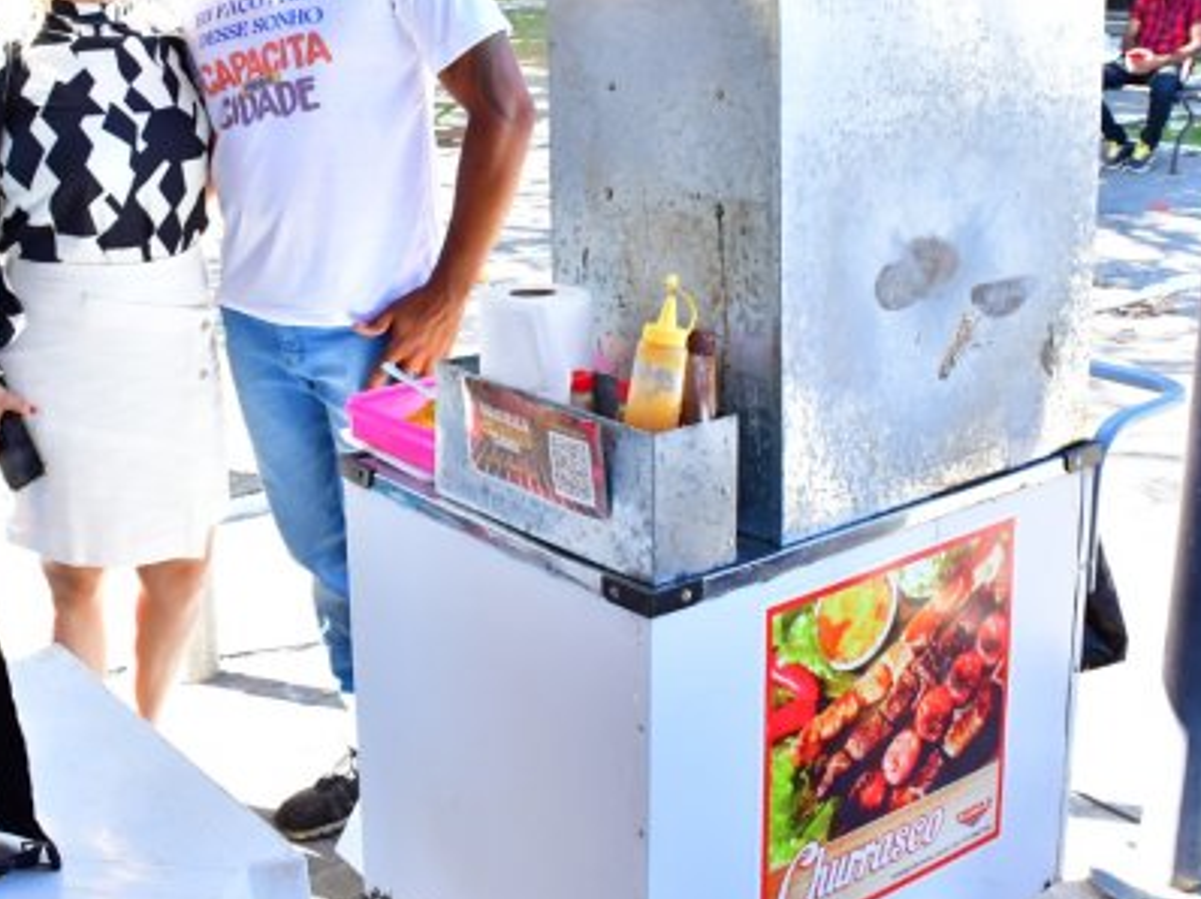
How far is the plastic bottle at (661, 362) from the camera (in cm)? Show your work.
Edge pixels: (678, 278), (646, 432)
Real size ≈ 18.9 cm
Size in pixels = √((678 - 646)² + (432 - 278)²) = 157 px
Focal length ≈ 1820 px
Distance = focal length · real size / size in pixels = 1820 · 18.9 / 157 = 219.1 cm
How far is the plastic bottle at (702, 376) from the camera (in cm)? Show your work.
Edge pixels: (706, 330), (701, 423)
Real size ≈ 11.7 cm
Size in pixels = √((706 - 701)² + (423 - 330)²) = 93 px
Distance = focal length · real size / size in pixels = 1820 · 11.7 / 93 = 229.0 cm
